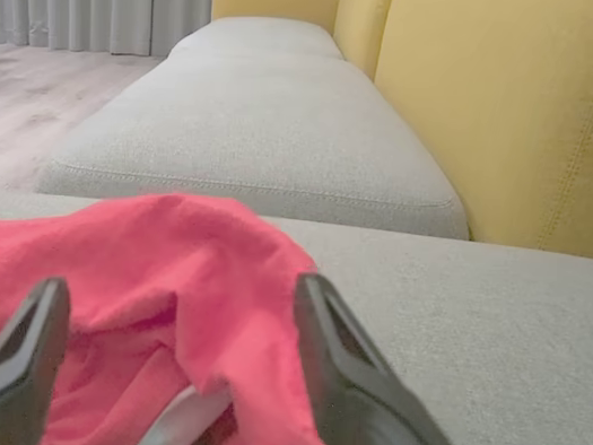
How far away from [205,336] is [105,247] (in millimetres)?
53

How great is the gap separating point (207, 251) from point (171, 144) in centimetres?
58.5

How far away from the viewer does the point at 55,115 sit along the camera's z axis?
2.130 m

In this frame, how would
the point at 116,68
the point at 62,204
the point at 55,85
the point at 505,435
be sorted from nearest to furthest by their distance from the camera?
the point at 505,435
the point at 62,204
the point at 55,85
the point at 116,68

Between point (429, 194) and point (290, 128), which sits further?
point (290, 128)

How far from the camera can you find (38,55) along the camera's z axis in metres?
3.363

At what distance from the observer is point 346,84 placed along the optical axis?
122.3 cm

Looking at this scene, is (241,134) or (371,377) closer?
(371,377)

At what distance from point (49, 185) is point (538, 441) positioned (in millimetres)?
606

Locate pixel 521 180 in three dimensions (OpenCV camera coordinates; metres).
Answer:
(0.243, -0.046, 0.686)

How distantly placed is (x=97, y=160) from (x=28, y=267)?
1.728 feet

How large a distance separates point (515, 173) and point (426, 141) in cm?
31.8

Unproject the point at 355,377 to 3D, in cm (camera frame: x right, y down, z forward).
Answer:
(0.8, 2.2, 8.2)

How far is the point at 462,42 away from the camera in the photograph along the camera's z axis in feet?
3.109

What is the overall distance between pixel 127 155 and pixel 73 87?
2219 millimetres

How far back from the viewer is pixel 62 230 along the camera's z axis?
0.191 meters

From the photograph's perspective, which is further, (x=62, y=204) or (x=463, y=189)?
(x=463, y=189)

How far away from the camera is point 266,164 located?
0.716m

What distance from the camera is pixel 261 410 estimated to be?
0.411ft

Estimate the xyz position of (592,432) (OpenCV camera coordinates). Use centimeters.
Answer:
(14.0, 10.2, 29.6)

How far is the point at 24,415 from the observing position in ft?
0.251

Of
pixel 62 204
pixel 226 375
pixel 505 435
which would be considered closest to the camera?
pixel 226 375

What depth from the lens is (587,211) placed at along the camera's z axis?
2.105 feet
